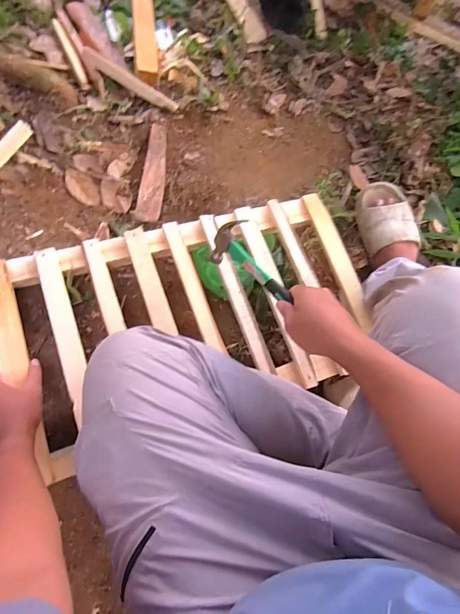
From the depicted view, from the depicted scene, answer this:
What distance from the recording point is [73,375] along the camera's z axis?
0.620m

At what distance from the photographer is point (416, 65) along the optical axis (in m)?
1.297

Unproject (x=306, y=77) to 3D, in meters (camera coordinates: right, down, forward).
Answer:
(0.251, -0.750, 1.260)

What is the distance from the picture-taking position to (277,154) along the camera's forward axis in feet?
3.559

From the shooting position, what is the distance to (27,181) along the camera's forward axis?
806mm

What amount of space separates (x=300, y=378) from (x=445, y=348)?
325 millimetres

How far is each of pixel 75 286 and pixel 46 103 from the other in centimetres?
48.0

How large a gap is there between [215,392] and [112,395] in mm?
140

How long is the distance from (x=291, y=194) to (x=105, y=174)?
0.468 meters

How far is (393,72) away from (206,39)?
2.059ft

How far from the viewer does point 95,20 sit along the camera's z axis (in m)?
1.070

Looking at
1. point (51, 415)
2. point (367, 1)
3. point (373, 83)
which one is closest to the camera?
point (51, 415)

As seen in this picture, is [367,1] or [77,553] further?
[367,1]

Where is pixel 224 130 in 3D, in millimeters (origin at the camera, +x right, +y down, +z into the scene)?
(-16, -492, 1064)

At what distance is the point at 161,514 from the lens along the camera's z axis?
0.400m

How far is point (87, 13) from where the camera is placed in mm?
1077

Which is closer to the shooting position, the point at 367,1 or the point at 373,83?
the point at 373,83

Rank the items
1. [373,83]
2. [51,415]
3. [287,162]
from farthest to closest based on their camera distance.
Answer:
1. [373,83]
2. [287,162]
3. [51,415]

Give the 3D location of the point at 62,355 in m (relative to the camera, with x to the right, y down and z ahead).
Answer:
(-0.288, 0.085, 0.626)

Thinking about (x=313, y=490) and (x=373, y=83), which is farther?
(x=373, y=83)

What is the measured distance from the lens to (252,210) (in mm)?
808

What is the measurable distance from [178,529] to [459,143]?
1.256 m

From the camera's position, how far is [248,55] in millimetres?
1291
